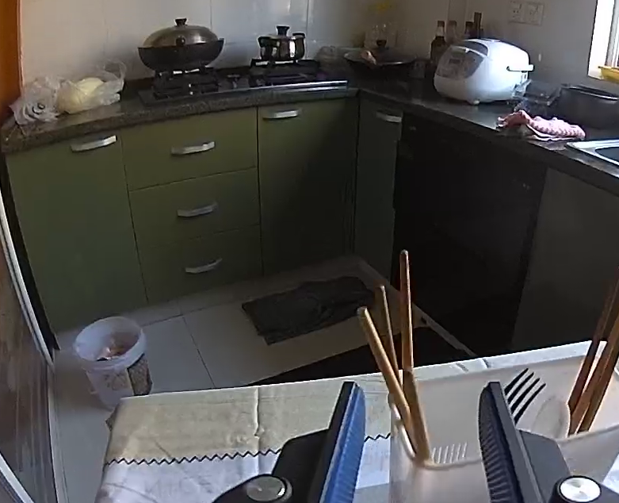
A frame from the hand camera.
Tell me the distance from the viewpoint to point (72, 169).
Somewhere near 1.43 metres.
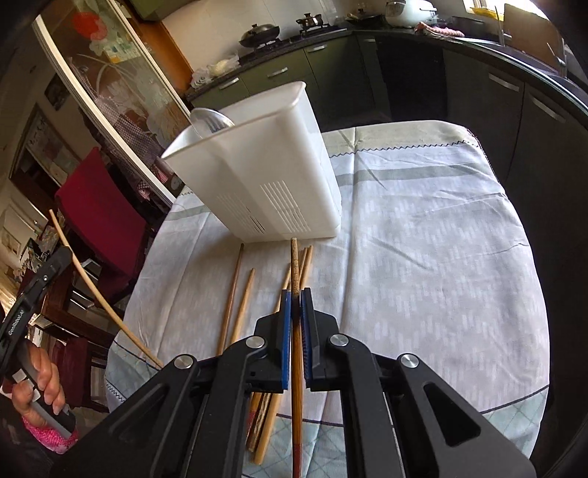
Tell me the distance from the viewpoint to point (178, 221).
Somewhere near 0.41 metres.
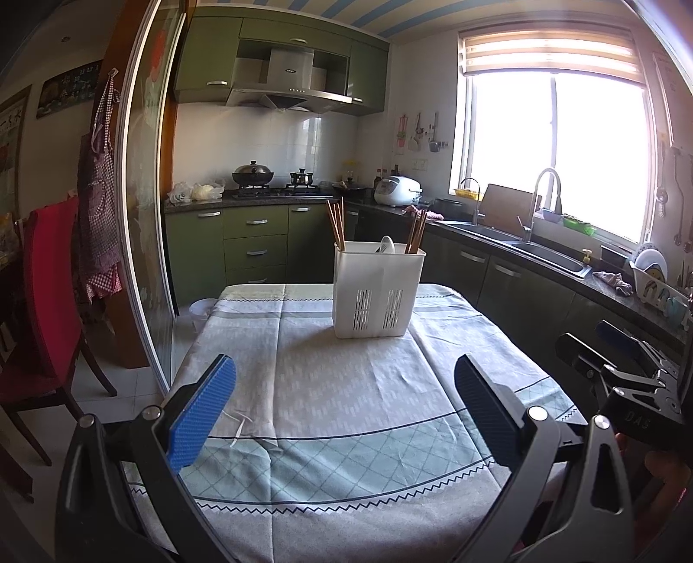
Tell me the distance from the viewpoint to point (355, 262).
Somewhere near 0.40 metres.
